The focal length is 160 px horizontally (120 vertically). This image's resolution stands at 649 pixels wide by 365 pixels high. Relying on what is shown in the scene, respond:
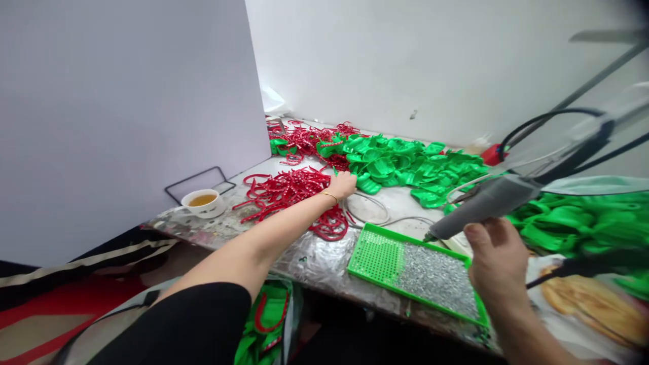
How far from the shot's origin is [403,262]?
0.360m

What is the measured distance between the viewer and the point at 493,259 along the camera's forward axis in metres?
0.179

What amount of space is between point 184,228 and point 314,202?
1.145 feet

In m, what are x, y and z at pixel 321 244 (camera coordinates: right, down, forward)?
(-0.016, 0.205, 0.387)

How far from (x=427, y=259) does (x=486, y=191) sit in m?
0.280

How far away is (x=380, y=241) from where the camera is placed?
0.403 meters

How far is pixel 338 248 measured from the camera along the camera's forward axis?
1.258 feet

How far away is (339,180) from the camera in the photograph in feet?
1.471

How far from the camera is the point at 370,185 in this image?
572mm

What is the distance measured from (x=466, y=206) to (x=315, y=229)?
0.319 metres

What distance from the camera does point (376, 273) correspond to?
334 millimetres

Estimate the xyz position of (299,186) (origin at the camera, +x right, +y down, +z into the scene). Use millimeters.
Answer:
(-89, 20, 494)

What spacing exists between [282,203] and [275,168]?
0.837 feet

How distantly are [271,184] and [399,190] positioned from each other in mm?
471

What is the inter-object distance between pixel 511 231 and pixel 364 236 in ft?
0.889

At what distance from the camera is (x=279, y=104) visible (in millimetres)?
1115

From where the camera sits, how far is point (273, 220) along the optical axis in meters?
0.253

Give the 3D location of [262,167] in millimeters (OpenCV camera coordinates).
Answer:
(-268, -73, 646)
